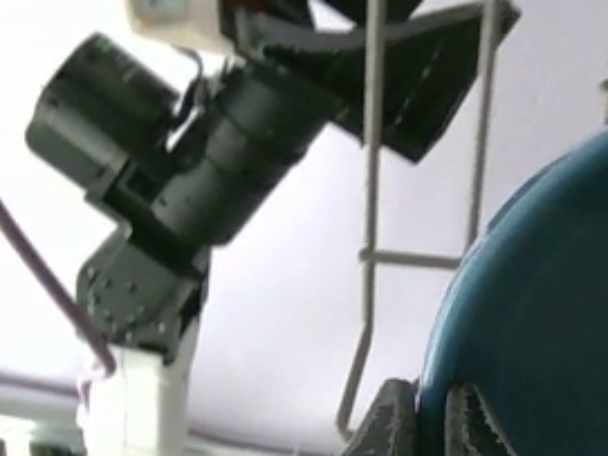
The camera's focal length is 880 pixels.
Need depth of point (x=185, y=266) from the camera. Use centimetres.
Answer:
~52.4 centimetres
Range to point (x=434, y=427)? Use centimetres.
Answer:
~11.4 centimetres
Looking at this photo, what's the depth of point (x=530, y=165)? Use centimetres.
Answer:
~78.6 centimetres
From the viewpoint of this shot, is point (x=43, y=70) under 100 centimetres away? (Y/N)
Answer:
Y
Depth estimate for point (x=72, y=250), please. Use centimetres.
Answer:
~94.5 centimetres
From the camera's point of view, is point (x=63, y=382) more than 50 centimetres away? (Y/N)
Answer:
Y
